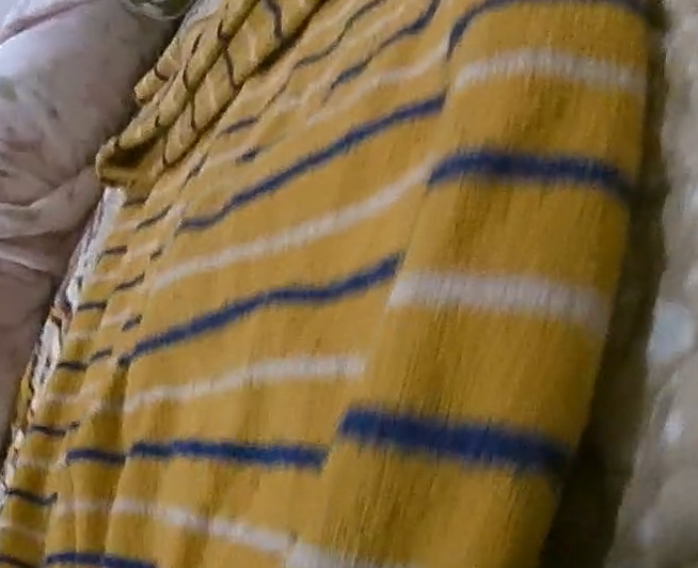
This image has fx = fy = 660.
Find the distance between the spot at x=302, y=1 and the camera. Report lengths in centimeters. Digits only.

27.2

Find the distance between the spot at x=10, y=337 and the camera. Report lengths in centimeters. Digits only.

66.5

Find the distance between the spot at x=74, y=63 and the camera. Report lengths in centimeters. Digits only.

72.0

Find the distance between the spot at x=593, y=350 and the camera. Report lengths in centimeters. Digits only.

8.8

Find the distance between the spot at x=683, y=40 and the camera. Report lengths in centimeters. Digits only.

10.6

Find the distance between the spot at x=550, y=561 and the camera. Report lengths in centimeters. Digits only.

9.1

